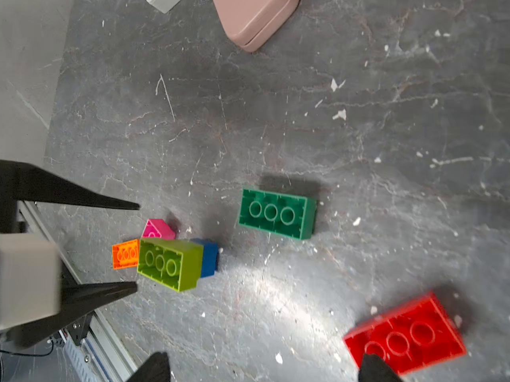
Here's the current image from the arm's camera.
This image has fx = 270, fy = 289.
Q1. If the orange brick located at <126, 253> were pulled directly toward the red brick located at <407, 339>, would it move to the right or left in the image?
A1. right

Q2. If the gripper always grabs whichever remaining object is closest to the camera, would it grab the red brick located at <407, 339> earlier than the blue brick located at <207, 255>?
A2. yes

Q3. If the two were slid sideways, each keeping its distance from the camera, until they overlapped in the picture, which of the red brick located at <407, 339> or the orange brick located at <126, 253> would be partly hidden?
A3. the orange brick

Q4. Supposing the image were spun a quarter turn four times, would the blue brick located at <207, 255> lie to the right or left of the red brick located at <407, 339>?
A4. left

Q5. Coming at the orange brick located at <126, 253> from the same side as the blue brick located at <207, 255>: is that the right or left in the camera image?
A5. right

